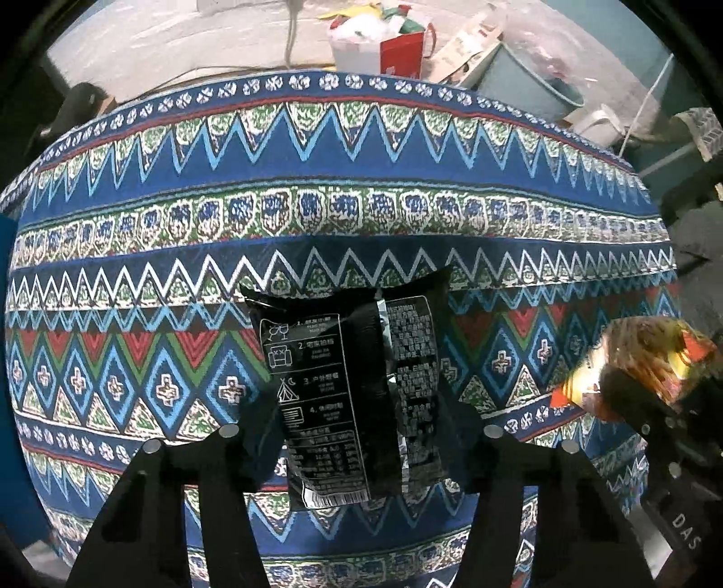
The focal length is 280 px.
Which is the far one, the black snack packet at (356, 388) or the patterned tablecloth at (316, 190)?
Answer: The patterned tablecloth
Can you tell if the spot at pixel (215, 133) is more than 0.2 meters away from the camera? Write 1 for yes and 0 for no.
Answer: 0
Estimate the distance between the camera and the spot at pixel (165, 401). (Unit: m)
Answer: Approx. 0.107 meters
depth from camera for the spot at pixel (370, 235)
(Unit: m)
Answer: Approx. 0.131 meters
